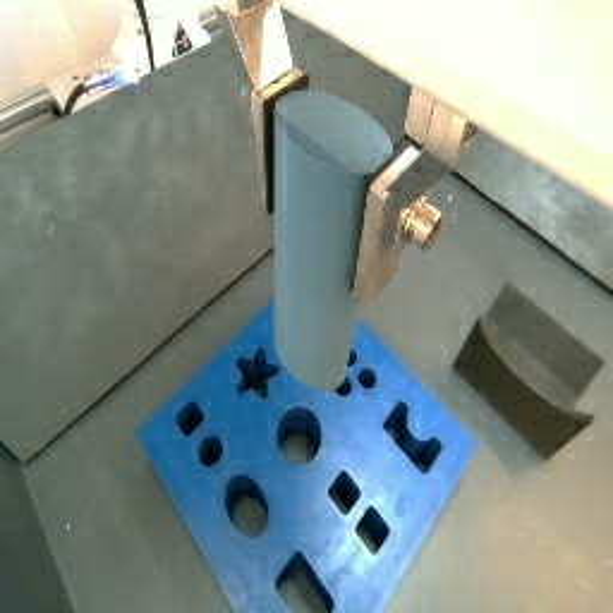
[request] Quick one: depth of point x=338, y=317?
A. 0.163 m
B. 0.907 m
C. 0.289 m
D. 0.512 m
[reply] A.
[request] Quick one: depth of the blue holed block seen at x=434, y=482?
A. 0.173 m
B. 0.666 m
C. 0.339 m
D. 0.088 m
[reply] C.
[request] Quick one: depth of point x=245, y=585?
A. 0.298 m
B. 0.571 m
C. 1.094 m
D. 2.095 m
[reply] A.
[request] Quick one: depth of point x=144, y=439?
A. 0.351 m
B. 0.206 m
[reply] A.
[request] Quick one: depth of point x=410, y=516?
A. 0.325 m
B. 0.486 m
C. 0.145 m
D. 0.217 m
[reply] A.
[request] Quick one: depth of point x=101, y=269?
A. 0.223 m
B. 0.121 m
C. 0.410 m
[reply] C.
